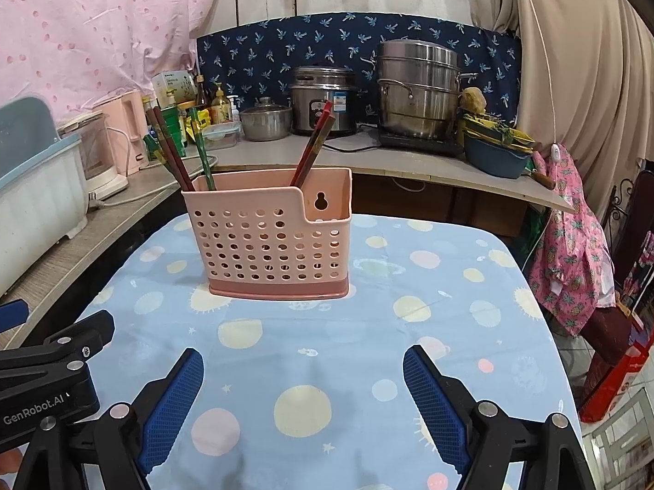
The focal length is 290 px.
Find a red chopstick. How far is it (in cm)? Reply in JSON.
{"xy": [296, 178], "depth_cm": 27.5}
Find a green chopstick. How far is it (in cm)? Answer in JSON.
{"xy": [199, 140], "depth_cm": 30.1}
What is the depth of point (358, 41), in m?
0.838
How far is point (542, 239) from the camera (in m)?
0.694
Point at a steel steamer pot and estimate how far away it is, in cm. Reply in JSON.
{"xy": [418, 74], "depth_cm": 62.5}
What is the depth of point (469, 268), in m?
0.381
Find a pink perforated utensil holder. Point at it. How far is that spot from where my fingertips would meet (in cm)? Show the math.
Where the fingertips would meet: at (306, 355), depth: about 12.9 cm
Pink perforated utensil holder: at (270, 240), depth: about 30.5 cm
Ahead = object depth - fingertip depth = 30.5 - 12.9 = 17.6 cm
Right of the fingertips: about -3.7 cm
Down from the fingertips: about -7.6 cm
Total distance = sqrt(ahead^2 + right^2 + down^2) = sqrt(17.6^2 + (-3.7)^2 + (-7.6)^2) = 19.5 cm
